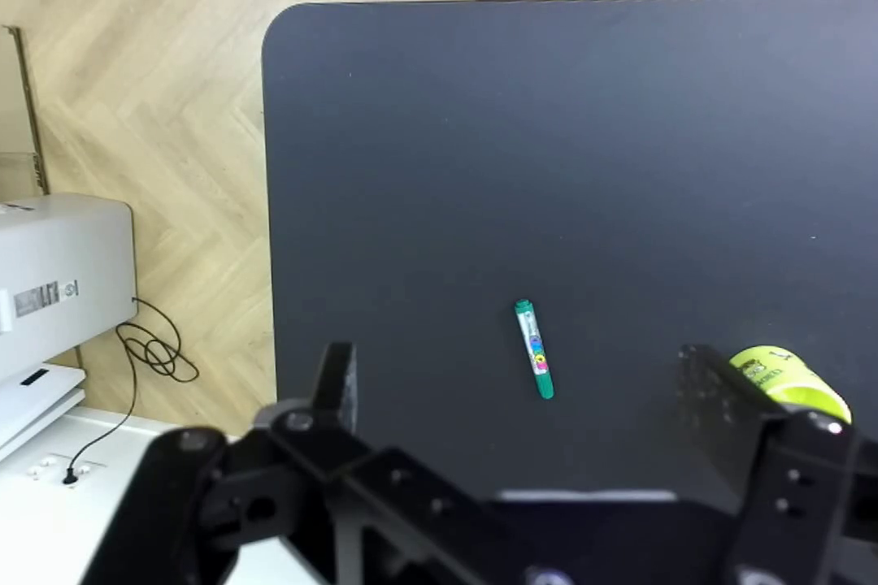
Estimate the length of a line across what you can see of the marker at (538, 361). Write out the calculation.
Real size ≈ 12.1 cm
Edges: (521, 299), (549, 398)
Apparent size = √((549 − 521)² + (398 − 299)²) = 103 px
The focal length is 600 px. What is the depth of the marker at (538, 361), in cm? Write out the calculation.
Depth = focal length × real size ÷ apparent size = 600 × 12.1 ÷ 103 = 70.5 cm
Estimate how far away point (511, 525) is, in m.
0.080
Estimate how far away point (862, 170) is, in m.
0.555
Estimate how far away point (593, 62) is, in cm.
57.9
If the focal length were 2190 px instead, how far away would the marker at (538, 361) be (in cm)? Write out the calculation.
Depth = focal length × real size ÷ apparent size = 2190 × 12.1 ÷ 103 = 257.3 cm
